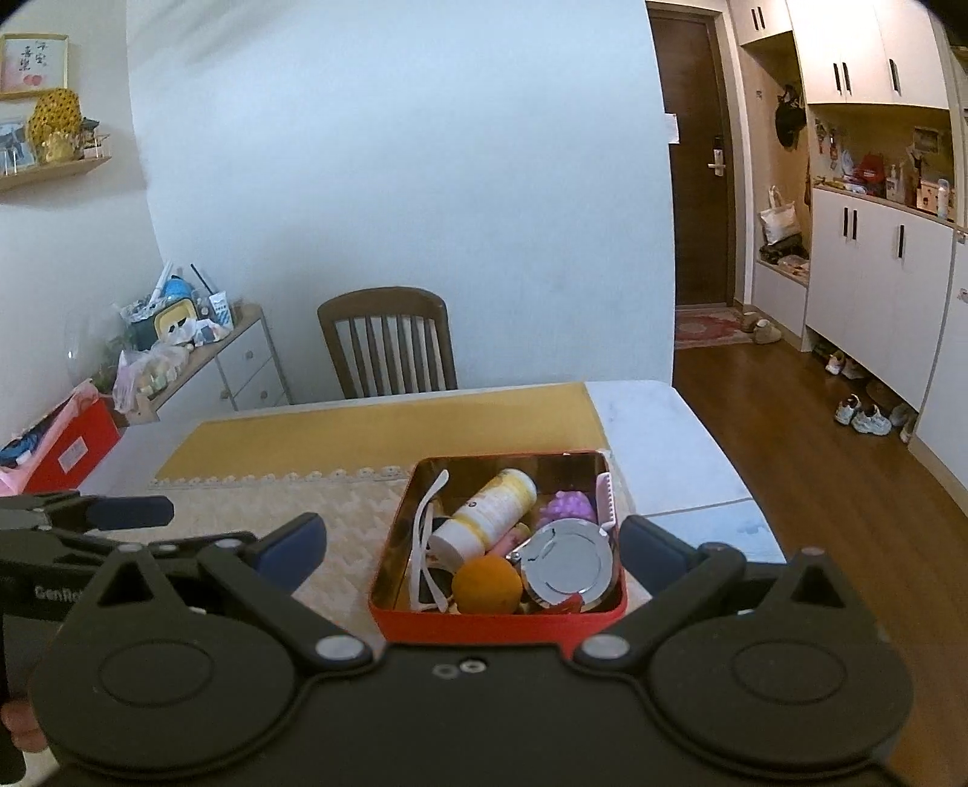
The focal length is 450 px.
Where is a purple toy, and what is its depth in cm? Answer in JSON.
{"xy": [569, 503], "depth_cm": 36.8}
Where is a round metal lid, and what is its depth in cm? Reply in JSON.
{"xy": [566, 559], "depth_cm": 32.3}
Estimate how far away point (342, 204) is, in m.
1.154
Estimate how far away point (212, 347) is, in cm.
108.1
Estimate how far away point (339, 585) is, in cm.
39.2
